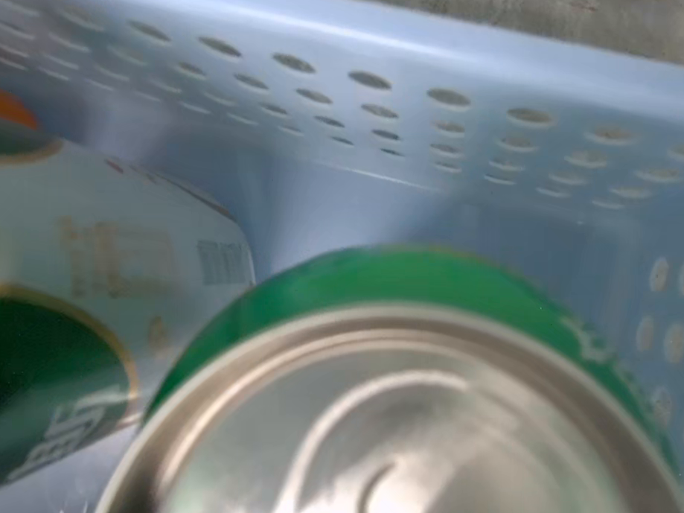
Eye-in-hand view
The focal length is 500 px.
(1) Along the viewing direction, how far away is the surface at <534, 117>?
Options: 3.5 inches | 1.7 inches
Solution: 3.5 inches
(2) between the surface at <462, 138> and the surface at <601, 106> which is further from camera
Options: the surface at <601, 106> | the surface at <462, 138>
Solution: the surface at <462, 138>
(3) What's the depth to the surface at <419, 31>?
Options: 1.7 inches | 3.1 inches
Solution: 3.1 inches
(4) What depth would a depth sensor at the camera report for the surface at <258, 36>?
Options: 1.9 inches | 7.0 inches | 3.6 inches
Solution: 3.6 inches
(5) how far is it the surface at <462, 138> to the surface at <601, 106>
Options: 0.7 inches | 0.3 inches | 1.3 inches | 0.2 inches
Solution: 1.3 inches
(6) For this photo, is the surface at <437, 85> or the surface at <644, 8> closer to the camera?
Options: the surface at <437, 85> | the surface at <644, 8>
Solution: the surface at <437, 85>
